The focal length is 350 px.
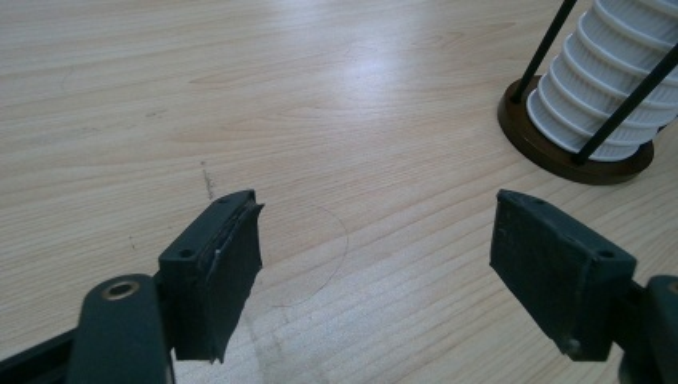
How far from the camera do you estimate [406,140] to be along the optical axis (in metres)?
0.236

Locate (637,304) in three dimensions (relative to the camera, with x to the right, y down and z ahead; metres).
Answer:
(0.055, 0.021, 0.063)

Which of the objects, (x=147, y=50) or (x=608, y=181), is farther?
(x=147, y=50)

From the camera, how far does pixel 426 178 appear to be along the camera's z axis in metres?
0.216

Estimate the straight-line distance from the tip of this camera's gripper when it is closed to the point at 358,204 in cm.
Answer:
8.7

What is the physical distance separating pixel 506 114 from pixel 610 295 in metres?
0.209

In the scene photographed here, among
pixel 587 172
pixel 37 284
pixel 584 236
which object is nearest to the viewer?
pixel 584 236

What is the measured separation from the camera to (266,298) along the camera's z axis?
6.36 inches

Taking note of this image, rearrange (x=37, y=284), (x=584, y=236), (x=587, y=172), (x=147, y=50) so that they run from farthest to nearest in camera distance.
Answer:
(x=147, y=50) > (x=587, y=172) > (x=37, y=284) > (x=584, y=236)

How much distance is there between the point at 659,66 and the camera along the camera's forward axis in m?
0.169

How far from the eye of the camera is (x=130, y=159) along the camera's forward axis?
0.202 meters

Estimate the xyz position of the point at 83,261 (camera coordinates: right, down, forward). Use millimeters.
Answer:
(-121, 33, 163)

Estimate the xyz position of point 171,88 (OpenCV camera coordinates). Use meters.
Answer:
(-0.117, -0.072, 0.243)

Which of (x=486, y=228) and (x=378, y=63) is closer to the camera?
(x=486, y=228)

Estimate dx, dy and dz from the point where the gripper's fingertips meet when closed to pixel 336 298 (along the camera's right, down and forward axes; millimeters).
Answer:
(-11, 44, 52)

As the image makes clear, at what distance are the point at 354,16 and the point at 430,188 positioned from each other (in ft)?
0.683

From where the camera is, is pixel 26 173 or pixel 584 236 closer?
pixel 584 236

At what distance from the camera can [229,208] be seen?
8.6cm

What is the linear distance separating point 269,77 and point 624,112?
0.226 m

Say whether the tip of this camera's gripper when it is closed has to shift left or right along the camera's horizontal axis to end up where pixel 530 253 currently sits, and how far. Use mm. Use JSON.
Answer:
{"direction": "right", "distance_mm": 36}

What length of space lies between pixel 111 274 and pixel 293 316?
88 mm

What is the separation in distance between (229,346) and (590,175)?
0.767 feet

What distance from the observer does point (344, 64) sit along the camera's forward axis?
28.1cm

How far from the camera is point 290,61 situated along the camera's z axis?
0.276m

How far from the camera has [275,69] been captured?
26.8 cm

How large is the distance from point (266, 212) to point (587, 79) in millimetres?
199

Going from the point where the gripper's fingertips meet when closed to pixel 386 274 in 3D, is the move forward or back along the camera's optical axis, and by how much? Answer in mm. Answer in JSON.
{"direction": "forward", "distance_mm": 63}
